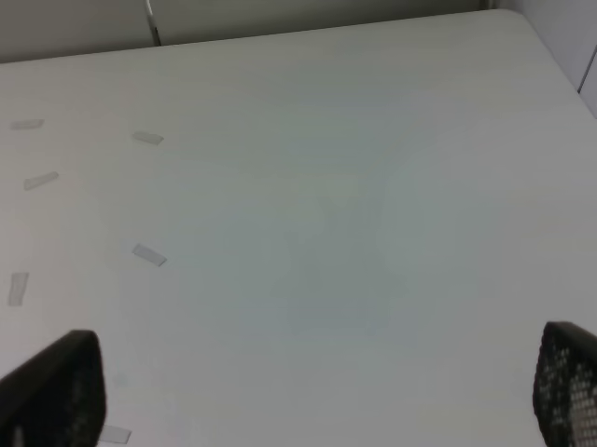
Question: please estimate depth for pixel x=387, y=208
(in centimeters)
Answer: 49.4 centimeters

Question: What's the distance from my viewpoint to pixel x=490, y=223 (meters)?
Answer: 0.477 meters

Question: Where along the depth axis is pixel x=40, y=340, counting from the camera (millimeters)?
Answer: 424 millimeters

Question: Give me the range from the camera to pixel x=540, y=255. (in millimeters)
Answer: 453 millimeters

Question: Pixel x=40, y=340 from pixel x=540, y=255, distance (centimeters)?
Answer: 38.7 centimeters

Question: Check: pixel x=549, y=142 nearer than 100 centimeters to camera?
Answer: yes

